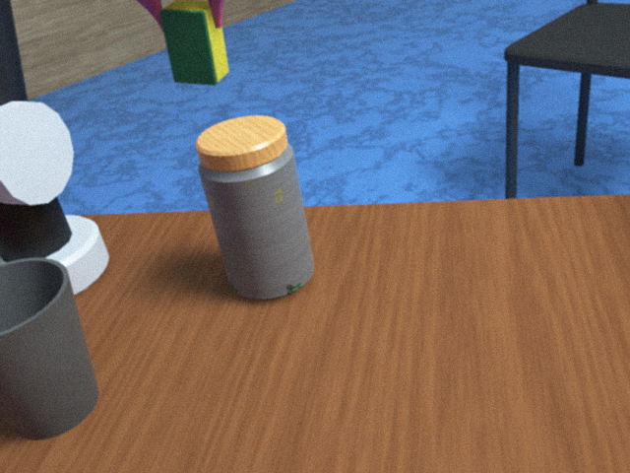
Can u tell how long the jar is
Answer: 0.13 metres
how wide would u say the jar is
Answer: 0.07 metres
Estimate the true distance between the jar at <256, 206> and the cup at <42, 351>.
Answer: 0.16 metres
Give me the range from the camera to the jar.
Answer: 0.43 metres
